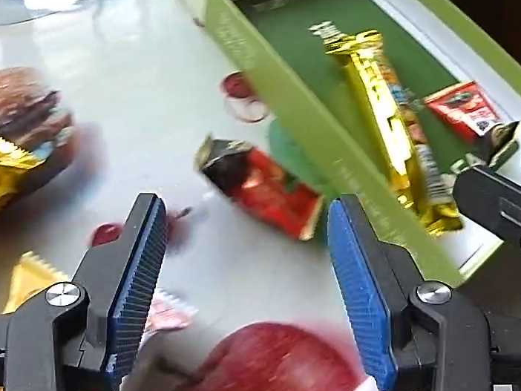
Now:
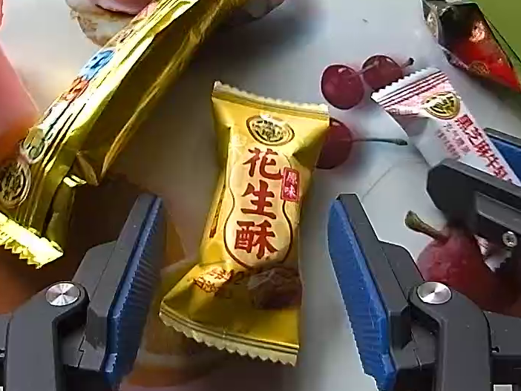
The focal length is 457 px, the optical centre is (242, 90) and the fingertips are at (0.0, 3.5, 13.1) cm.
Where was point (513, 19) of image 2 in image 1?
[317, 146]
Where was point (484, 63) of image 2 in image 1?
[260, 208]
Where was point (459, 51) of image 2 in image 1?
[240, 196]
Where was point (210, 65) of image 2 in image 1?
out of view
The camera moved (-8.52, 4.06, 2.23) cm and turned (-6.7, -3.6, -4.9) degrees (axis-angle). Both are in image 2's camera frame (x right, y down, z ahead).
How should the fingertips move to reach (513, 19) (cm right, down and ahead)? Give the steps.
Match in image 1: (317, 146)
Lens distortion: too large to triangulate
Estimated depth ≈ 19.5 cm
Right of the camera ≈ 13.4 cm
Down from the camera ≈ -3.5 cm
Offset = (right, down, depth) − fingertips = (13.4, -3.5, 19.5) − (0.0, 3.5, 13.1) = (13.4, -7.0, 6.4) cm
Between the fingers? no
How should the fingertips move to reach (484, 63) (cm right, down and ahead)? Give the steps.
Match in image 1: (260, 208)
Lens distortion: too large to triangulate
Estimated depth ≈ 17.3 cm
Right of the camera ≈ 10.2 cm
Down from the camera ≈ -1.2 cm
Offset = (right, down, depth) − fingertips = (10.2, -1.2, 17.3) − (0.0, 3.5, 13.1) = (10.2, -4.7, 4.2) cm
Between the fingers? no
